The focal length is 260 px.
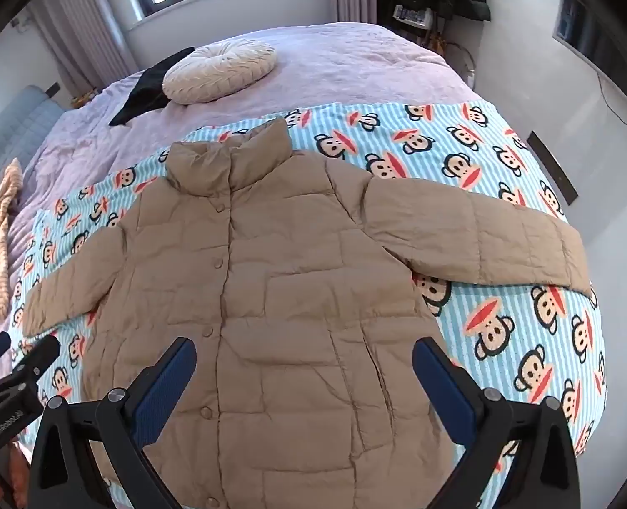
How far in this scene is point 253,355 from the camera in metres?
0.275

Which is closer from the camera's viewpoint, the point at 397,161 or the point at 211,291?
the point at 211,291

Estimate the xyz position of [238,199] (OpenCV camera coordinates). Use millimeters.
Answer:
(-123, -92, 402)

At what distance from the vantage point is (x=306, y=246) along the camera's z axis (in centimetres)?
34.6

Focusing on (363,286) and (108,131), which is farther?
(108,131)

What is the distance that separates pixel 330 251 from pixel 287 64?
67.9 centimetres

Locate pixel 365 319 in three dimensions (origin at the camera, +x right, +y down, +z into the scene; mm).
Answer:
(62, 76, 292)

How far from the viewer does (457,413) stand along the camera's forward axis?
0.213 feet

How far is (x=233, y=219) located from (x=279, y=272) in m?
0.126

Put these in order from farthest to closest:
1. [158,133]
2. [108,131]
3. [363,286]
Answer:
1. [108,131]
2. [158,133]
3. [363,286]

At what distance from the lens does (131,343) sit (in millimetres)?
292

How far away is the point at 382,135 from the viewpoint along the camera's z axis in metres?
0.462

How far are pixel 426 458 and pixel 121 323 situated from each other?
1.559ft

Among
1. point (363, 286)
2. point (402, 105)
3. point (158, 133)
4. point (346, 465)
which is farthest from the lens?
point (158, 133)

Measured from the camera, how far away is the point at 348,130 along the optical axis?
47.5 centimetres

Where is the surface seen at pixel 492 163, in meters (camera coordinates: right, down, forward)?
(0.351, -0.182, 0.390)

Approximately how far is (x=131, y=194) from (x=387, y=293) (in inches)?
22.32

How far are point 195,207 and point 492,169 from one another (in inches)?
21.77

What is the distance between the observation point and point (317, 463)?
20.9cm

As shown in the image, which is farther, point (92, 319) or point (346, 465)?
point (92, 319)

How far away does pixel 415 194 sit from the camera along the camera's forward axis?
0.366 metres

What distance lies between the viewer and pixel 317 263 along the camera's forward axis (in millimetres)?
331

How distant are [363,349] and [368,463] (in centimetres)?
13.8
